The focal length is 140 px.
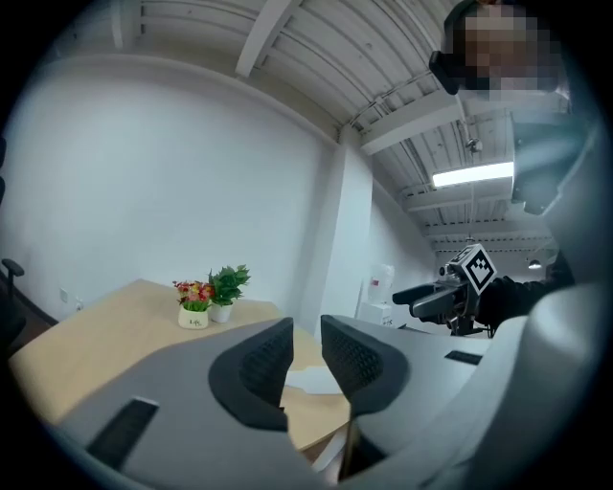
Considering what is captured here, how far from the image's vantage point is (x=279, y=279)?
1.326 meters

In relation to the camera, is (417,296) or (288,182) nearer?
(417,296)

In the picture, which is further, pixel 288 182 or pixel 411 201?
pixel 411 201

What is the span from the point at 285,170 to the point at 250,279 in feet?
3.685

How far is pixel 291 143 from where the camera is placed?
4.692ft

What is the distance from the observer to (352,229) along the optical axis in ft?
5.057

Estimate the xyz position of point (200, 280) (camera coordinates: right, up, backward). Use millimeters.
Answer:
(-825, -275, -957)

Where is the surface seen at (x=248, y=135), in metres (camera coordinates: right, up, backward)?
(-0.576, 1.083, -1.161)

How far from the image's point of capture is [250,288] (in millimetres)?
1172

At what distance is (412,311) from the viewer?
0.650ft

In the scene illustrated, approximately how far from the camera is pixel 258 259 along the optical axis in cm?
122.2

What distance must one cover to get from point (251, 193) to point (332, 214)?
0.819 metres

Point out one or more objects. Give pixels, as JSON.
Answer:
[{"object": "bottle", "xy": [308, 382]}]

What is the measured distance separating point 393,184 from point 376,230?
125.7 cm

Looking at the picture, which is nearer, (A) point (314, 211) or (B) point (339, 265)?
(B) point (339, 265)

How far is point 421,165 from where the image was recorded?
203.9 cm

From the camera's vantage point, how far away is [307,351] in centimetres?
57.3

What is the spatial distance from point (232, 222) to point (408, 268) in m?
3.938
